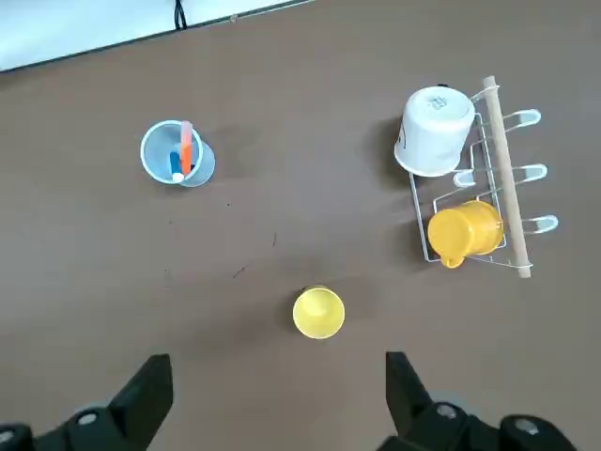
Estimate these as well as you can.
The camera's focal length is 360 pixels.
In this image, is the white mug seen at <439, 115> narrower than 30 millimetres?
No
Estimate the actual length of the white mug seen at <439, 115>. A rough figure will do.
Approx. 12 centimetres
